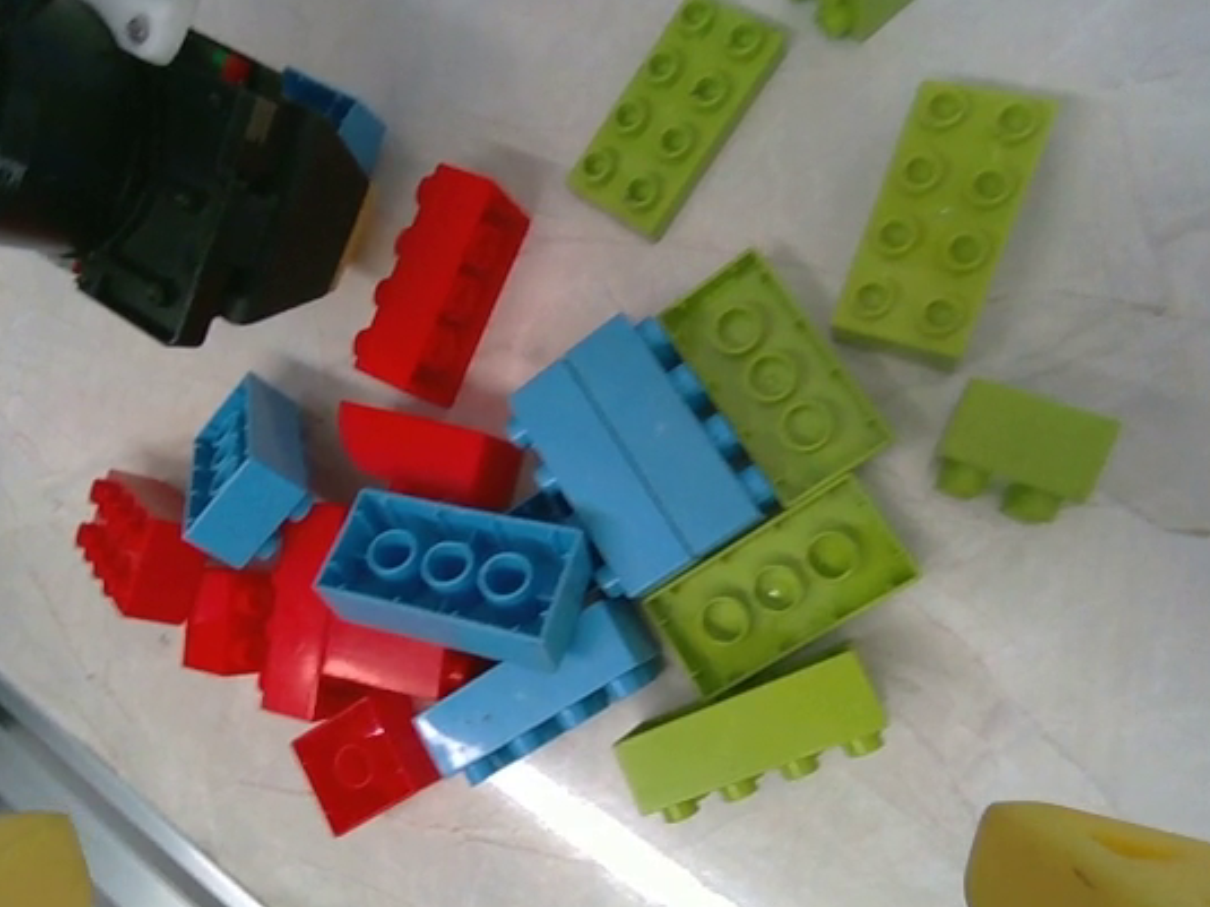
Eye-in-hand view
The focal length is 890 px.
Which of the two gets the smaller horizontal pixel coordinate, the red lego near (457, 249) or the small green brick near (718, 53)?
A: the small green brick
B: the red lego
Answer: B: the red lego
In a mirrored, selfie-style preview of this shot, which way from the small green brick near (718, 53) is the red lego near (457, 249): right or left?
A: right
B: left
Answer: A: right
